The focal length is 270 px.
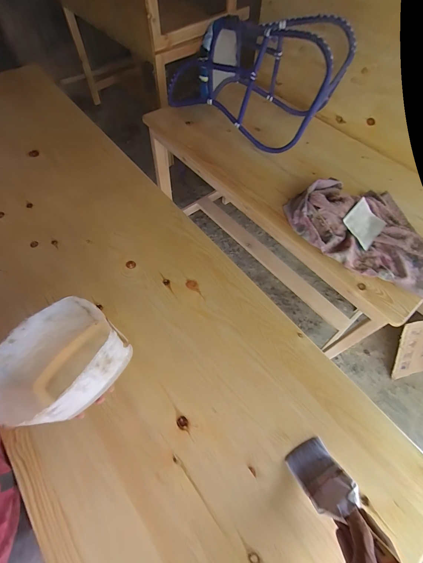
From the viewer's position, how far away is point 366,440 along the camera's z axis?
507mm

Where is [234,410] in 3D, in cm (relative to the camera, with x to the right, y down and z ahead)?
(4.5, 25.3, 52.1)

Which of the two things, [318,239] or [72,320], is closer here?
[72,320]

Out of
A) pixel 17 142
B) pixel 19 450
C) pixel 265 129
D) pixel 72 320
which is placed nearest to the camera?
pixel 72 320

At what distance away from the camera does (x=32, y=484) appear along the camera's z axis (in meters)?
0.450

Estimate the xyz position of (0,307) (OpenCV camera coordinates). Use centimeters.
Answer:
(-51.3, 6.4, 64.9)

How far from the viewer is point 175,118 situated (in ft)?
3.697

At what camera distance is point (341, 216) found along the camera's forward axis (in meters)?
0.784

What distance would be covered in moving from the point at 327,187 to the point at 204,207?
1.008 m

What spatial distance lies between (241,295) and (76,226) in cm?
49.1

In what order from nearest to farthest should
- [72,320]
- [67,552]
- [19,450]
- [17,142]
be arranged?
[72,320], [67,552], [19,450], [17,142]

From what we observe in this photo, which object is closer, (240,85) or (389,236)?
(389,236)

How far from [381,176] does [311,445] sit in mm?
970

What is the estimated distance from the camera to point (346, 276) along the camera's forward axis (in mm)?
756

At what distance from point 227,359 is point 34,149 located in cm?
95.4

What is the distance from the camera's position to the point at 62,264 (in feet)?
2.307

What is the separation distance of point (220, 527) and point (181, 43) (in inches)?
84.23

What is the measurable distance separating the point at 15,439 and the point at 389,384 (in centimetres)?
154.1

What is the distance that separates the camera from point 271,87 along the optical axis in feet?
3.742

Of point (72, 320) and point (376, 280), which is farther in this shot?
point (376, 280)

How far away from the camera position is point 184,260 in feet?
2.314

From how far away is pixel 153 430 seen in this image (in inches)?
19.90

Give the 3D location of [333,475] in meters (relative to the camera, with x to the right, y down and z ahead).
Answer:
(0.205, 0.327, 0.449)
